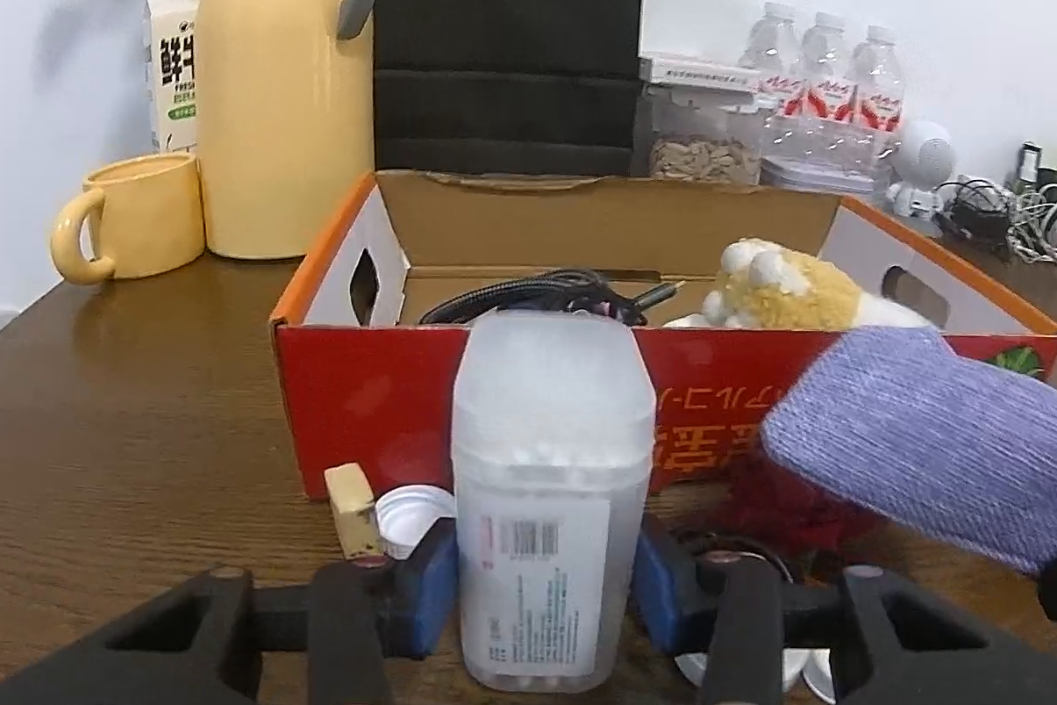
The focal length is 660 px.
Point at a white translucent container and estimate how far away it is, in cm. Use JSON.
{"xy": [553, 395], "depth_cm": 13.3}
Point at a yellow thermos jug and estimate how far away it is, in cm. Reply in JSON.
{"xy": [286, 3], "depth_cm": 36.6}
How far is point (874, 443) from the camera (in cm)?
15.0
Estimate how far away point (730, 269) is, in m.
0.299
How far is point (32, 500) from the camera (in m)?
0.206
